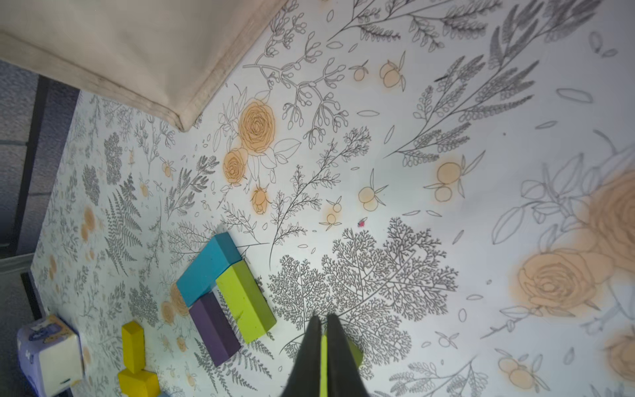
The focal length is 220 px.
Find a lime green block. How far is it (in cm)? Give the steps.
Position in the image: (250, 310)
Edges: (229, 309), (261, 293)
Apparent span = sqrt((261 - 229)^2 + (309 - 293)^2) = 36 px
Physical span: about 3.3 cm
Depth = focal length * physical span / apparent span = 220 * 3.3 / 36 = 20.2 cm
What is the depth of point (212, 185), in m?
0.216
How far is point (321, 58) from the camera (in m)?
0.149
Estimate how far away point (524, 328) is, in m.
0.114
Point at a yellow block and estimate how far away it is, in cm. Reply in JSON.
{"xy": [133, 342], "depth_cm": 31.5}
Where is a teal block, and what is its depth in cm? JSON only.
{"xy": [219, 255], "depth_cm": 19.9}
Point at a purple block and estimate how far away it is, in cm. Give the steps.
Position in the image: (206, 312)
Edges: (200, 335), (227, 321)
Apparent span = sqrt((227 - 200)^2 + (335 - 321)^2) = 30 px
Physical span: about 3.2 cm
Depth = focal length * physical span / apparent span = 220 * 3.2 / 30 = 23.5 cm
